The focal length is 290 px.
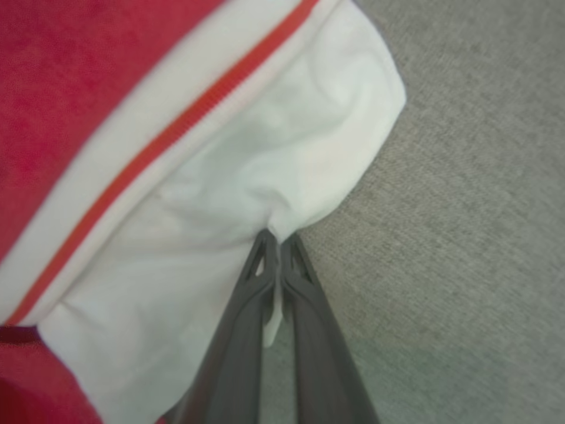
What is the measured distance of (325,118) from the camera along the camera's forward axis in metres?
0.093

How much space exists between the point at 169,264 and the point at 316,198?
0.051 meters

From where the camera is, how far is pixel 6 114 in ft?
0.279

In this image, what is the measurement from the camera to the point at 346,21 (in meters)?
0.093

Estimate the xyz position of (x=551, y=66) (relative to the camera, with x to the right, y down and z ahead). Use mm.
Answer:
(94, -51, 101)

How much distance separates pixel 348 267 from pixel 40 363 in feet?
0.348

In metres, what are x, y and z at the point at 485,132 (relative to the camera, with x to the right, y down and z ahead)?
(0.068, -0.027, 0.099)

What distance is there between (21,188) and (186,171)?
5.4 centimetres

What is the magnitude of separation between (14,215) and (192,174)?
5.9 centimetres

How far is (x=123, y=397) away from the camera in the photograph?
0.288ft

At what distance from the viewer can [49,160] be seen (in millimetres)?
88

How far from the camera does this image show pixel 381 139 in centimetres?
9.4

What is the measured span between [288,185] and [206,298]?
4.4 centimetres

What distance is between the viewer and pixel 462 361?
0.102m

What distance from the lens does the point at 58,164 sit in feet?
0.289

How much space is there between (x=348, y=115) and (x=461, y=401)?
0.349 feet

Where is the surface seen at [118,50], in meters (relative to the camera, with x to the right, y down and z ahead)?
(-0.052, -0.051, 0.088)

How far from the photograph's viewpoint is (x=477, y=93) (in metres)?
0.099
